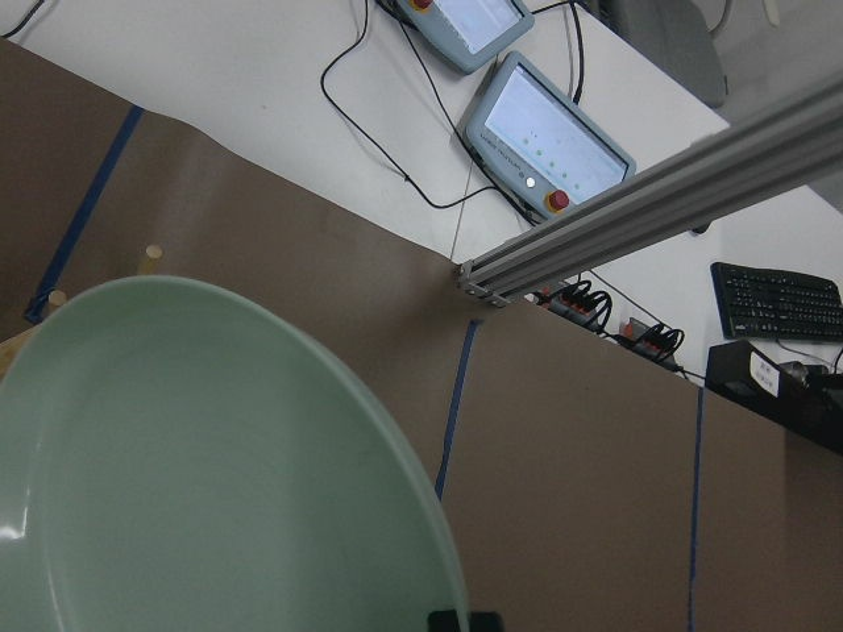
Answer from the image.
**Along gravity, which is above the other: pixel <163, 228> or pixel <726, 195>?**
Pixel <726, 195>.

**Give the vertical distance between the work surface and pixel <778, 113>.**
37.1 cm.

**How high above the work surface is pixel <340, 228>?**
0.0 cm.

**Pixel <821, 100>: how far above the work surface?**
39.7 cm.

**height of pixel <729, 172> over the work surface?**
32.6 cm.

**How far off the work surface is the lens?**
55.6 cm.

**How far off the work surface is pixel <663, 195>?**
27.8 cm.

